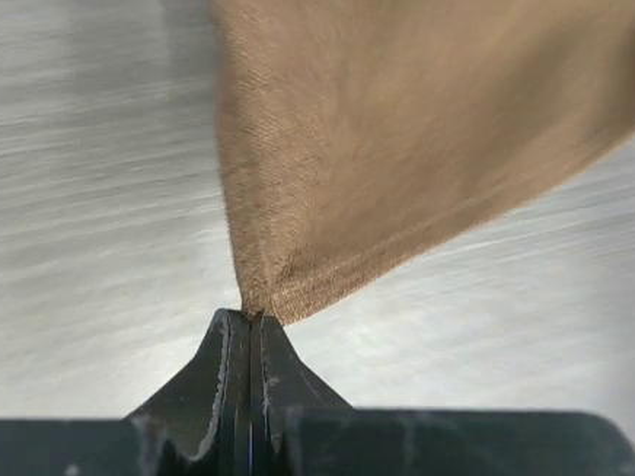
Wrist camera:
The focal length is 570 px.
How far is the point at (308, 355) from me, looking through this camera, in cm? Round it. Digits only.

28

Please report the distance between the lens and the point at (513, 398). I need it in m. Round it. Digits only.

0.32

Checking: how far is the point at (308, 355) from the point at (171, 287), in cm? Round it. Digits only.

7

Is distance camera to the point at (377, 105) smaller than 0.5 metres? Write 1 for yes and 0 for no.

1

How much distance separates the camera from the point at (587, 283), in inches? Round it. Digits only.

13

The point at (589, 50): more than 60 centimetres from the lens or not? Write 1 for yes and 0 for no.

0

